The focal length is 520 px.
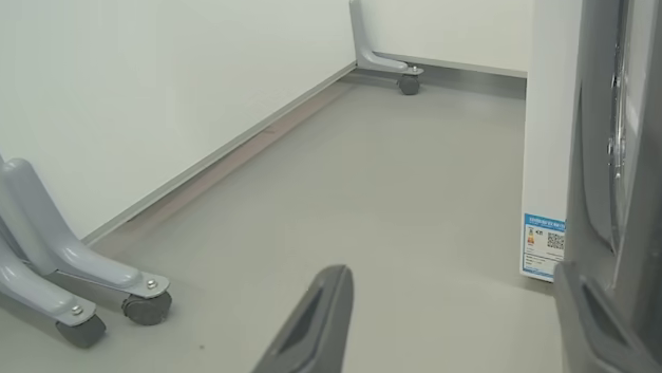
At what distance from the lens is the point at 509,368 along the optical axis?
0.59m

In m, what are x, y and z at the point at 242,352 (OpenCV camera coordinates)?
(-0.104, 0.202, 0.645)

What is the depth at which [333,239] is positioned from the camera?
809mm

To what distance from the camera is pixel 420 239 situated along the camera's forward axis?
795 millimetres

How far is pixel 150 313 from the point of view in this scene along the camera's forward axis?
69.5 cm

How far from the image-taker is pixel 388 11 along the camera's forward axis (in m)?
1.43

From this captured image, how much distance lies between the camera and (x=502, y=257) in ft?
2.47

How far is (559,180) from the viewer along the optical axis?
24.60 inches

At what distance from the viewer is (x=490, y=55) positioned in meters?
1.29

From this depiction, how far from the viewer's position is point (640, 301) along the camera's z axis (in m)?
0.11
